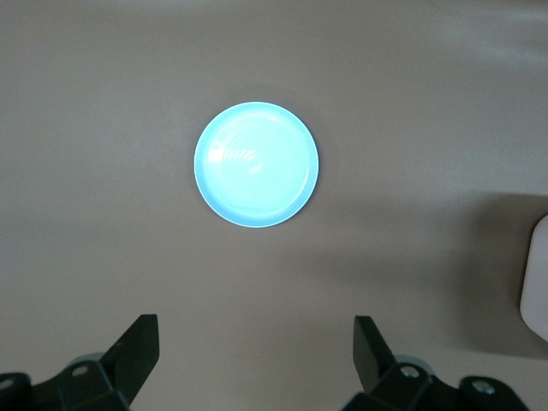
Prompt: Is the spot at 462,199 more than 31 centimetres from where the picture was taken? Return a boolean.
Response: True

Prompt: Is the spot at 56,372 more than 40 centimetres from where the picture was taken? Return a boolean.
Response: True

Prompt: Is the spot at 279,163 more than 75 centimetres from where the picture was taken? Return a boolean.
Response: False

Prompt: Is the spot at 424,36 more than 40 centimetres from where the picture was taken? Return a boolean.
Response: True

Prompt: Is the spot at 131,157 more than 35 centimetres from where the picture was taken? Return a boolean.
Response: True

